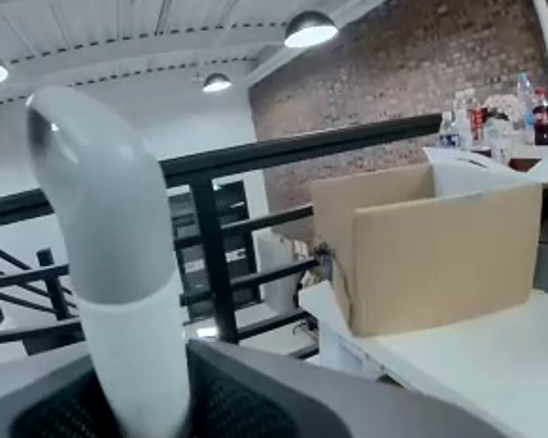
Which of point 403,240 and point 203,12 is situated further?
point 203,12

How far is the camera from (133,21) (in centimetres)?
300.5

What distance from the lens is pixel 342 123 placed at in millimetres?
4406

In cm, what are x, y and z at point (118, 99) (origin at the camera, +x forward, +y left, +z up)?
(492.4, 304.5, 251.0)

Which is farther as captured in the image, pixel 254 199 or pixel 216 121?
pixel 254 199

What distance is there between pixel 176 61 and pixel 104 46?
6.518ft

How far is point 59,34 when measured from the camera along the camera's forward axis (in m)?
2.528

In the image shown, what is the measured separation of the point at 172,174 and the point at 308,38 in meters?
2.559

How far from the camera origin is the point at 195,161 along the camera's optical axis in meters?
0.738

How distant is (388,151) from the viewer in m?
3.863

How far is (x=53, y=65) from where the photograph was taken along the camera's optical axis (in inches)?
115.33

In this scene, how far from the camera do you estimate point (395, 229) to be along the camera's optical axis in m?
0.283

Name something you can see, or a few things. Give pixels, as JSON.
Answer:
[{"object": "rounded handle", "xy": [123, 291]}]

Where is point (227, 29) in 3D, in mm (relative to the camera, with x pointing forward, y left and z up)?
(3851, 520, 2880)

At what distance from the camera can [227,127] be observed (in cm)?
622.2

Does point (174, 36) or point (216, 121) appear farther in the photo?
point (216, 121)

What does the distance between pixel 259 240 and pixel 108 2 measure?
18.906 feet

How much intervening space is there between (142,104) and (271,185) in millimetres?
3440
